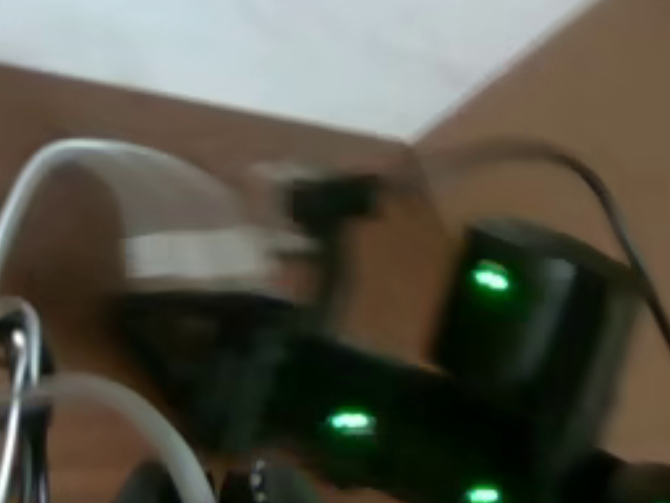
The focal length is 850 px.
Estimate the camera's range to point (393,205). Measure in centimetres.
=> It's about 100.8 cm away.
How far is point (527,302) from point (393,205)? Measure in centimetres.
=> 68.2 cm
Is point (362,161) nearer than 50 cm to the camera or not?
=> no
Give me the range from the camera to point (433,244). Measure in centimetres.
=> It's roughly 102.9 cm from the lens.
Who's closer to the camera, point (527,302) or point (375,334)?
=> That's point (527,302).
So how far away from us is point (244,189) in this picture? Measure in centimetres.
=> 81.7 cm, roughly.
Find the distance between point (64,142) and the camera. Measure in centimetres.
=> 65.0 cm.
